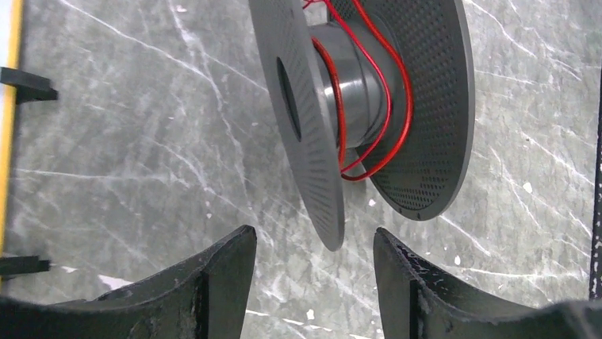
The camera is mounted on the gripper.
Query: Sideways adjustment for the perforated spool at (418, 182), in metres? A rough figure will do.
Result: 0.06 m to the right.
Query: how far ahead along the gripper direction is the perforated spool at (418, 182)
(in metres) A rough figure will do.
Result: About 0.06 m.
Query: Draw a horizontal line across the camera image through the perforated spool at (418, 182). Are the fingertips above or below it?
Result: Below.
